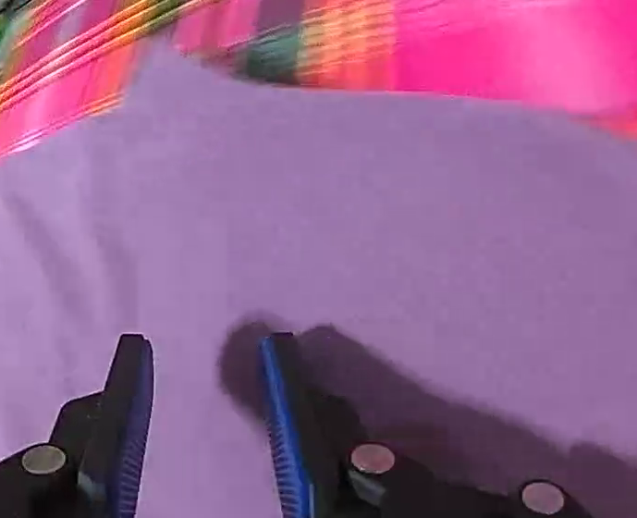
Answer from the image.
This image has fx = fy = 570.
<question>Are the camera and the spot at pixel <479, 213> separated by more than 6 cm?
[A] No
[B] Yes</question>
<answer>[B] Yes</answer>
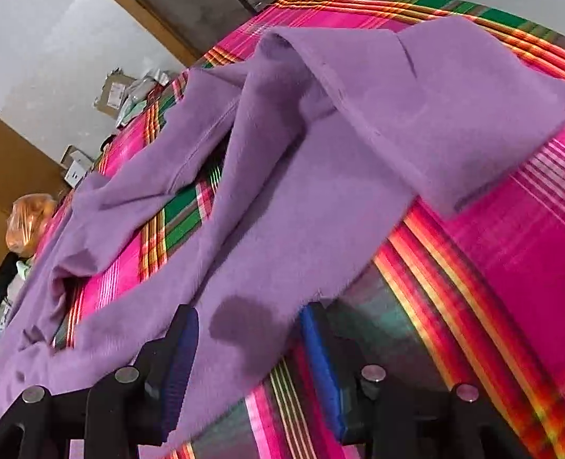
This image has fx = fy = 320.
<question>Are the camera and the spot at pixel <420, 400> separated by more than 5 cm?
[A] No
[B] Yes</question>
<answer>[B] Yes</answer>
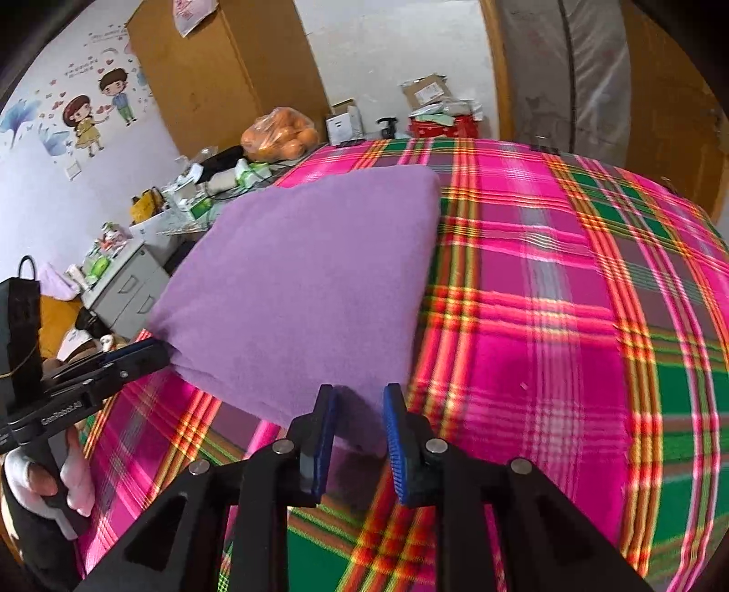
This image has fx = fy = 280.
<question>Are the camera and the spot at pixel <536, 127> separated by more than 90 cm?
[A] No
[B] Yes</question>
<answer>[B] Yes</answer>
